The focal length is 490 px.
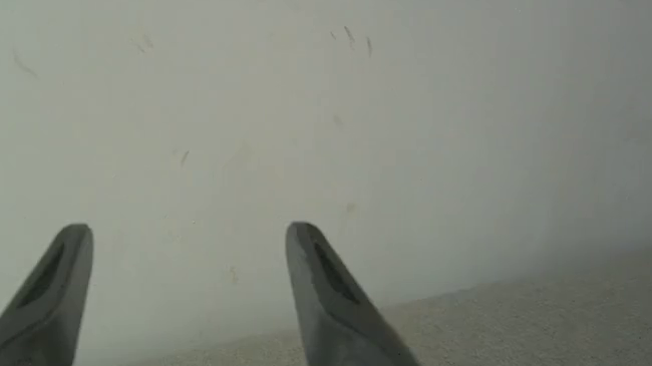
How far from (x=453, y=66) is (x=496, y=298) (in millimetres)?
214

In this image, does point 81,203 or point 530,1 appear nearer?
point 81,203

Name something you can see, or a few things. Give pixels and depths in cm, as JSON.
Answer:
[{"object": "white wall", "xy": [209, 19], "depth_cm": 40.4}]

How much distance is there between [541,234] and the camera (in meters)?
0.60

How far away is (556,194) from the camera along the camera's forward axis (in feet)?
1.94

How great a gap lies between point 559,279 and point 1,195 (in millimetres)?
468

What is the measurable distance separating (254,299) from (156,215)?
0.451 ft

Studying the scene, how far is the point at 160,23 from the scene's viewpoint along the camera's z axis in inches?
15.40

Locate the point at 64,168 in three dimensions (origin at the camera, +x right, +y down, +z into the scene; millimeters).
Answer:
(-229, -11, 400)

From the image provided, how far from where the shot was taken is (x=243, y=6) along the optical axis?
0.41m

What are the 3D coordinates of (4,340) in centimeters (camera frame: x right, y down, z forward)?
(-4.9, 2.5, 6.8)

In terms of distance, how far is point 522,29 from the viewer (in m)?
0.51

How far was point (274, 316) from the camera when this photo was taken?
523 millimetres

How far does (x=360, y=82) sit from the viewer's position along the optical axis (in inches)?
18.56

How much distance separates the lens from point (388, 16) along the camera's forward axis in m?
0.46

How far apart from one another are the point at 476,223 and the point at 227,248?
0.871 feet

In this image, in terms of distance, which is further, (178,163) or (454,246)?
(454,246)

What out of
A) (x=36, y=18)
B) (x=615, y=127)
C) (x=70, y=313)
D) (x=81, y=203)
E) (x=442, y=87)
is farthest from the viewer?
(x=615, y=127)
